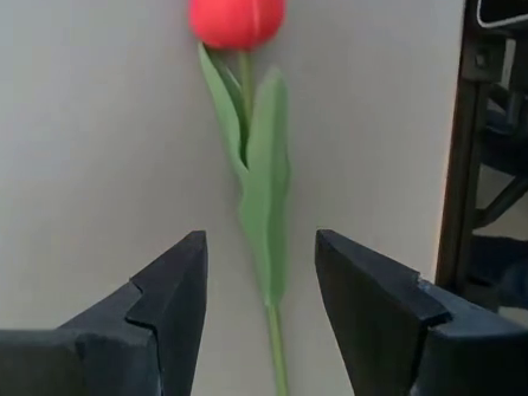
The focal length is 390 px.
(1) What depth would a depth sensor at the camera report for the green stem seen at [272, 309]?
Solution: 160 mm
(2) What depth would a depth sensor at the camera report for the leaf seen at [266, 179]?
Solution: 140 mm
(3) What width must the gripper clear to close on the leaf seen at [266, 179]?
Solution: 18 mm
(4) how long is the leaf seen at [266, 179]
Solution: 86 mm
